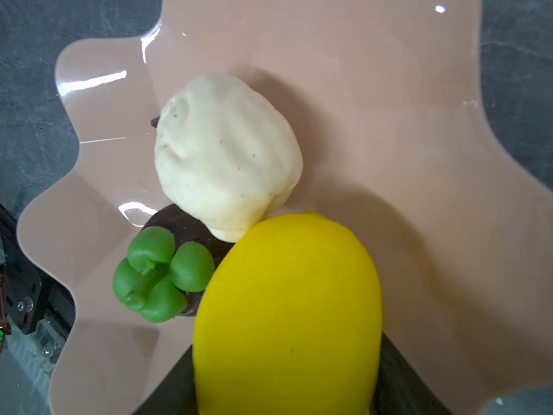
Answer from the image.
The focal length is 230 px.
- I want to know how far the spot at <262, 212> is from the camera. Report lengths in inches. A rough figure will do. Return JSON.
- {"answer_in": 4}
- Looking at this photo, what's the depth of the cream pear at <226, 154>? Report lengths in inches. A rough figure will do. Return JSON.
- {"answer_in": 3}
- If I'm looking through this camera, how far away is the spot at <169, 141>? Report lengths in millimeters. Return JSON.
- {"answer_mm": 93}
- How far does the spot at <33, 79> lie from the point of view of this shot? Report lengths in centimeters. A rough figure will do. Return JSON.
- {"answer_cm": 27}
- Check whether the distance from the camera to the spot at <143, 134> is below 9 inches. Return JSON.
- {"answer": true}
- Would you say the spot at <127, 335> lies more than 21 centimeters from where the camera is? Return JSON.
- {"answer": false}
